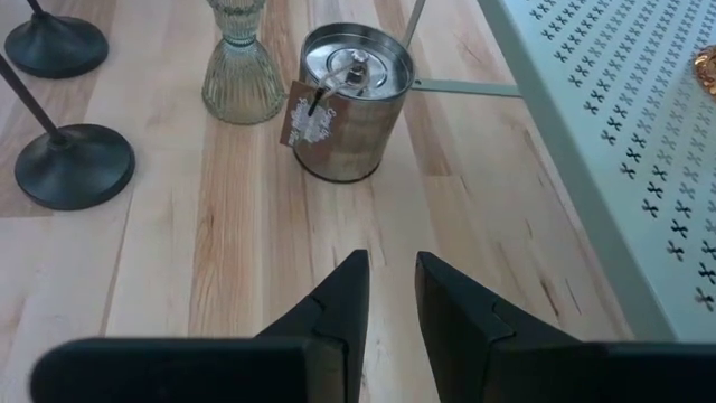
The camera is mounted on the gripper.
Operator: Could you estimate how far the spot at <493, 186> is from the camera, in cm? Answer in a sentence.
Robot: The spot at <493, 186> appears at a camera distance of 32.1 centimetres.
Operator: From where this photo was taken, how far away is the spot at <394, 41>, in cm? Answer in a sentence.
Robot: The spot at <394, 41> is at a depth of 24.9 centimetres.
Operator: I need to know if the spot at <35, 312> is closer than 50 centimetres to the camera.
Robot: yes
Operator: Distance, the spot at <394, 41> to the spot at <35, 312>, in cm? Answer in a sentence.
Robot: A straight line from the spot at <394, 41> to the spot at <35, 312> would be 27.4 centimetres long.
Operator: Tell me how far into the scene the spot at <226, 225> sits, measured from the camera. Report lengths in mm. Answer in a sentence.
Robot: The distance between the lens and the spot at <226, 225> is 253 millimetres.
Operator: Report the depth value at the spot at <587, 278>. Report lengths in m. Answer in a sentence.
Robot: The spot at <587, 278> is at a depth of 0.290 metres.
